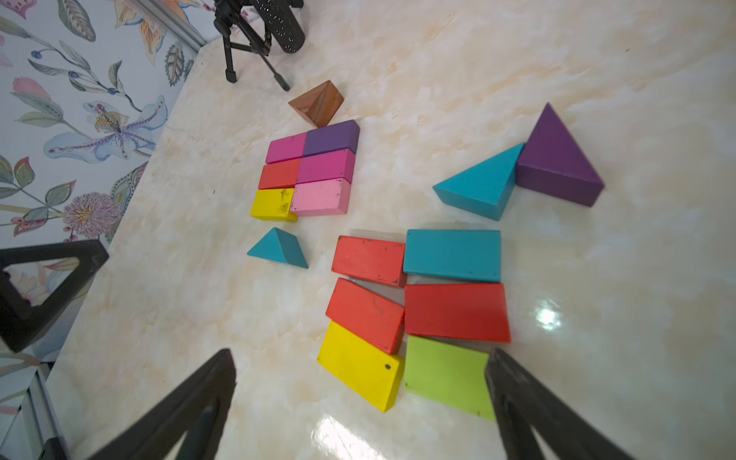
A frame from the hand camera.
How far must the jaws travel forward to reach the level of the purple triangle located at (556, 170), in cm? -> 7.6 cm
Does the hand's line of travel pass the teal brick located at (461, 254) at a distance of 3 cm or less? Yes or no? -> No
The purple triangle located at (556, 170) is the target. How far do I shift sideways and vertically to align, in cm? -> Right 10.7 cm, then up 4.8 cm
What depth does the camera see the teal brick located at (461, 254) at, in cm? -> 16.6 cm
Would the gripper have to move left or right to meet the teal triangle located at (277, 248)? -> Left
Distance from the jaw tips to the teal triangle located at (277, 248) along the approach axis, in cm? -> 13.3 cm
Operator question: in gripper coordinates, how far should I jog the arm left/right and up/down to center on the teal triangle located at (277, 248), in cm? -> Left 7.5 cm, then down 3.5 cm
